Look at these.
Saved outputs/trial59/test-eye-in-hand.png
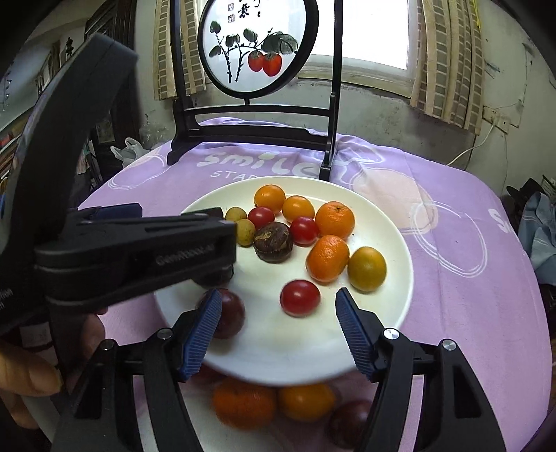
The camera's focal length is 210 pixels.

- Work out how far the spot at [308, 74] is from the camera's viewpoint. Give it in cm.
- approximately 75.8 centimeters
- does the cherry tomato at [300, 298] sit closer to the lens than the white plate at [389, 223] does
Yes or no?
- yes
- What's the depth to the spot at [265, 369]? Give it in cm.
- approximately 12.6 centimeters
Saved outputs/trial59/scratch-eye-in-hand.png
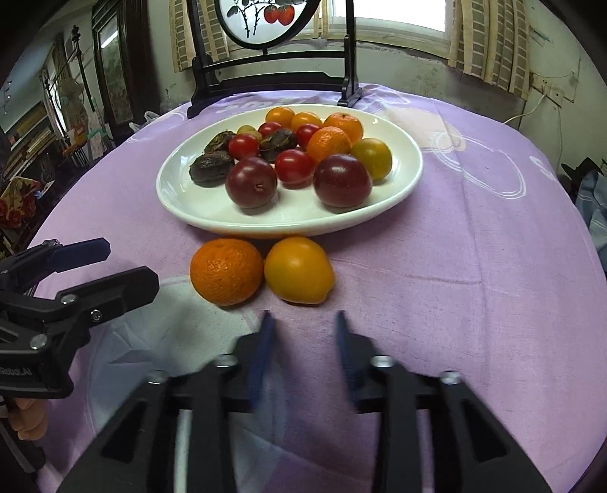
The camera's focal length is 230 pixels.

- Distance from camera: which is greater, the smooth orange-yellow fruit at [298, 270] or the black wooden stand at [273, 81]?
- the black wooden stand
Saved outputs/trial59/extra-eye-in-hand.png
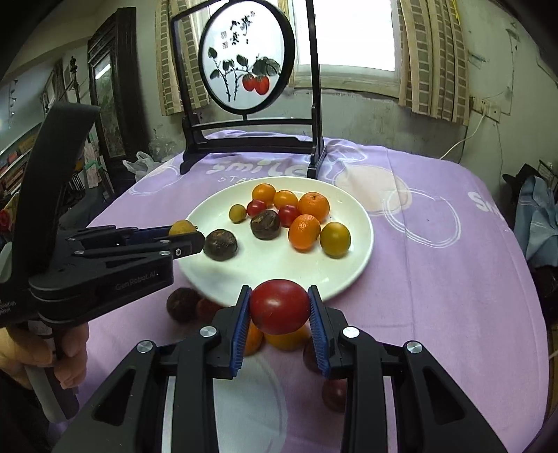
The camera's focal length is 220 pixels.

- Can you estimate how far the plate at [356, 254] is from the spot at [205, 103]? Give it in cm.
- approximately 117.6 centimeters
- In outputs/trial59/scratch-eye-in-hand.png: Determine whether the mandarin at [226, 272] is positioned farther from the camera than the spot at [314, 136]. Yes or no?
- no
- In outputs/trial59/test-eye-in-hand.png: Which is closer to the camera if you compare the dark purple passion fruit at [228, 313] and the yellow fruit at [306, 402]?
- the yellow fruit
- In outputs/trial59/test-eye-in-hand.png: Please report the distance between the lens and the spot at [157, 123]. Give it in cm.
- approximately 116.1 centimeters
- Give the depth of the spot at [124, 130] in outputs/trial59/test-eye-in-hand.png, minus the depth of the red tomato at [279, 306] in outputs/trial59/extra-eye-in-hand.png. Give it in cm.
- 94.6 centimeters
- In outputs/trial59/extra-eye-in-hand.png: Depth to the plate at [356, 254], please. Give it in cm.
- approximately 24.2 centimeters
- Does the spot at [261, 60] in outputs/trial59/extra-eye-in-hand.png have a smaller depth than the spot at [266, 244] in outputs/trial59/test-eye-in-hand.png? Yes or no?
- no
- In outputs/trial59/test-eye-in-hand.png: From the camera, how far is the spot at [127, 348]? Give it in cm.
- approximately 6.3 centimeters
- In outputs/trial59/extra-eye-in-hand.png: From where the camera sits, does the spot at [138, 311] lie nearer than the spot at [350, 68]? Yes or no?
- yes
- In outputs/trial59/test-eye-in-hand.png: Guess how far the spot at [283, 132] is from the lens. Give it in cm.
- approximately 38.5 centimeters
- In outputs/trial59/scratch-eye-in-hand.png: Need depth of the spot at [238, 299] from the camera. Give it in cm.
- approximately 12.8 centimeters
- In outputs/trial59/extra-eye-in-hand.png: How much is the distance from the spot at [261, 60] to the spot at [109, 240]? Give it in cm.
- approximately 40.8 centimeters
